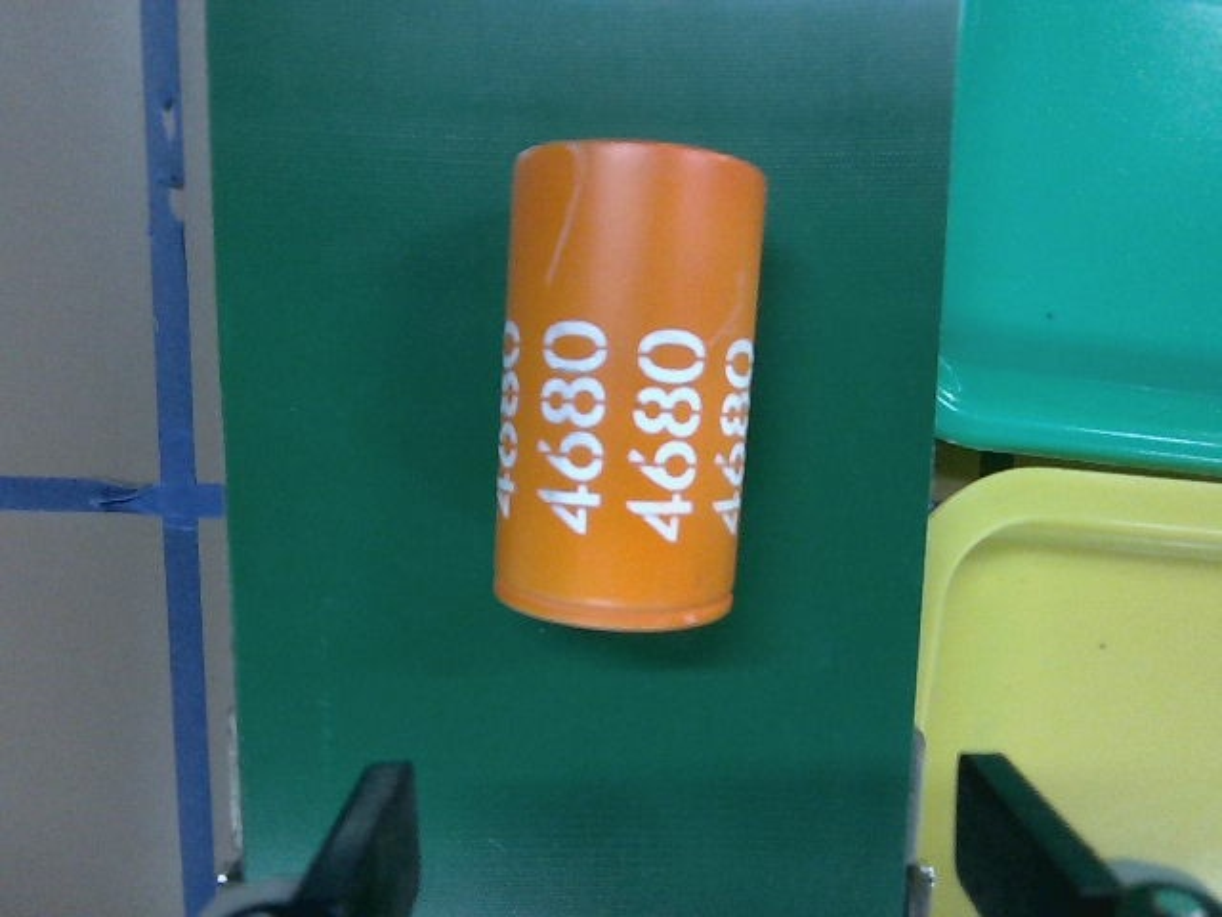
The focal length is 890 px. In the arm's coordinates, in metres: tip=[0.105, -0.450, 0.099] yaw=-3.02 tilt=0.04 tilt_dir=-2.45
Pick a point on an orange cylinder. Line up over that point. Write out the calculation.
Orange cylinder: pixel (638, 237)
Spot straight below the gripper: (664, 709)
Offset right in the image ≈ -0.006 m
Offset up in the image ≈ 0.094 m
Image right, in the arm's axes = (cos(yaw), sin(yaw)) = (cos(-3.02), sin(-3.02)) = (-0.993, -0.121)
Image up, in the arm's axes = (-sin(yaw), cos(yaw)) = (0.121, -0.993)
Move = offset right * image right + offset up * image up = -0.006 * (-0.993, -0.121) + 0.094 * (0.121, -0.993) = (0.017, -0.093) m
Target = tip + move = (0.105, -0.450) + (0.017, -0.093) = (0.122, -0.543) m
Length of the move = sqrt(0.017^2 + (-0.093)^2) = 0.095 m
Lined up before the move (within 0.02 m)? 0.095 >= 0.02, so no
